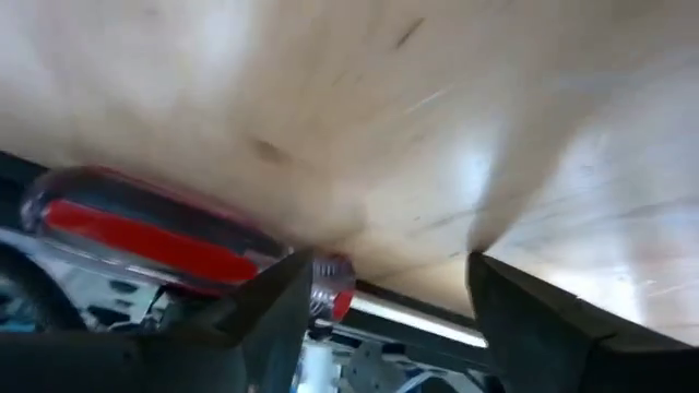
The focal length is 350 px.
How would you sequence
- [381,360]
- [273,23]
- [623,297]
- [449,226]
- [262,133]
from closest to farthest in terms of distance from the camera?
1. [273,23]
2. [262,133]
3. [449,226]
4. [623,297]
5. [381,360]

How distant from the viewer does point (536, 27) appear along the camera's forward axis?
0.043 meters

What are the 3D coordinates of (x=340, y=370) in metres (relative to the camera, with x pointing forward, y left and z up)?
(0.207, 0.007, -0.101)

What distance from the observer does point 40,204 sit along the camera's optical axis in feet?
0.266

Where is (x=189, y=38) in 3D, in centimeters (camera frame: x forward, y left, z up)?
(5.4, 2.5, 2.5)

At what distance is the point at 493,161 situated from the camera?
68 millimetres

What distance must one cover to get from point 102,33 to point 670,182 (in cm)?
10.2

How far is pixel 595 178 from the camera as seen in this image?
0.221 feet

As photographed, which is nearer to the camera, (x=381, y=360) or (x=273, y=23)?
(x=273, y=23)

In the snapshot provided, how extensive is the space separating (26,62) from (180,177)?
0.038 metres

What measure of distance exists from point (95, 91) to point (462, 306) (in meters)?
0.158

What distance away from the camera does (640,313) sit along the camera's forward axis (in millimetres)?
135

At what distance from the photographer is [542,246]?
98 millimetres

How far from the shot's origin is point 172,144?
0.082m

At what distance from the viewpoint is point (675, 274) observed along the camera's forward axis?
3.93 inches

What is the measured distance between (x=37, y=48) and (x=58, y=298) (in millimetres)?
73

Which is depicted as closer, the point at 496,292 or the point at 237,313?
the point at 237,313

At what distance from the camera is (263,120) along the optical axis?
0.069 m

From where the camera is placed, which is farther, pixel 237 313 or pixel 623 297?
pixel 623 297

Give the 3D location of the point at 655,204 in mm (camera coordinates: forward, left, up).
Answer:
(72, -62, -1)

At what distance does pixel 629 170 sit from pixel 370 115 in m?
0.048

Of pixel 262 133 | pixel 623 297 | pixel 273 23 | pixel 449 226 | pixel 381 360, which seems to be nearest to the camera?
pixel 273 23

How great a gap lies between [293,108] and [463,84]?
0.098 feet
